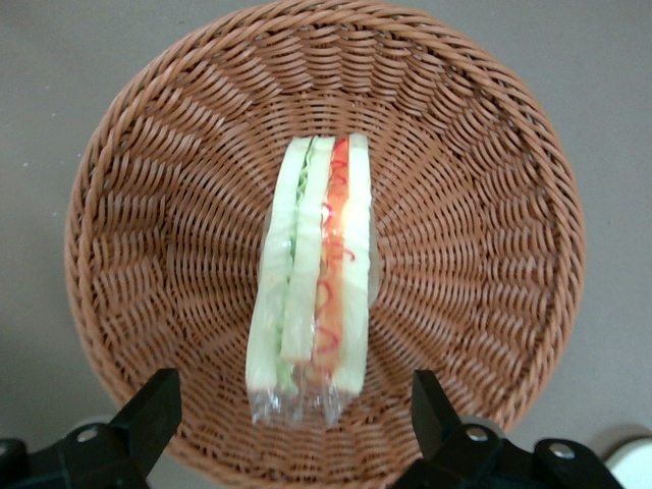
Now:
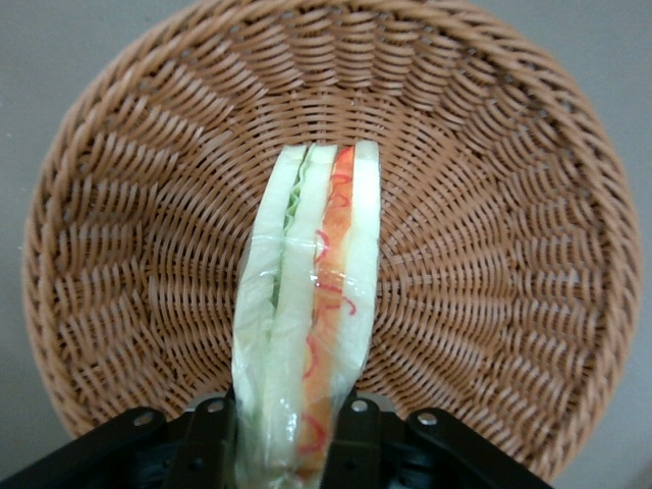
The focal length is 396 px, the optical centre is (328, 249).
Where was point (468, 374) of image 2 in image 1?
[440, 346]
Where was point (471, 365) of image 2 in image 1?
[443, 338]
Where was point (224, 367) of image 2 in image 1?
[228, 328]
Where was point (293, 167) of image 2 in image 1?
[301, 155]
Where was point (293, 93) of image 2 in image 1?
[303, 93]
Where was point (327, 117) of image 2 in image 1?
[331, 116]
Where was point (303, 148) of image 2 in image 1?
[308, 139]
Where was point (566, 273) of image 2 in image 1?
[526, 260]
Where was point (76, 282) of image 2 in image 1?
[109, 243]
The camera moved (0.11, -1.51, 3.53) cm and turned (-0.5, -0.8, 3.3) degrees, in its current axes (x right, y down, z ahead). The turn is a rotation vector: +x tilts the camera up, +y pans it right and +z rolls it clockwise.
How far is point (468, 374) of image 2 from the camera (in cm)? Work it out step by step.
Match in image 1: (440, 346)
Lens distortion: small
Corrected for the turn = (440, 346) rotated by (0.5, 0.8, -3.3) degrees = (451, 336)
Parallax in y = 336 - 374 = -38 px
Pixels from centre = 336 - 249 = 87 px
Depth = (focal length * move down - pixels from centre * move ahead) / parallax = (396 * (-1.51) - 87 * 3.53) / (-38) = (-597.96 - 307.11) / (-38) = -905.07 / (-38) = 23.8 cm
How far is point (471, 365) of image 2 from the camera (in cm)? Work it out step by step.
Match in image 1: (443, 338)
Lens distortion: small
Corrected for the turn = (443, 338) rotated by (0.5, 0.8, -3.3) degrees = (454, 328)
Parallax in y = 328 - 365 = -37 px
Pixels from centre = 328 - 249 = 79 px
Depth = (focal length * move down - pixels from centre * move ahead) / parallax = (396 * (-1.51) - 79 * 3.53) / (-37) = (-597.96 - 278.87) / (-37) = -876.83 / (-37) = 23.7 cm
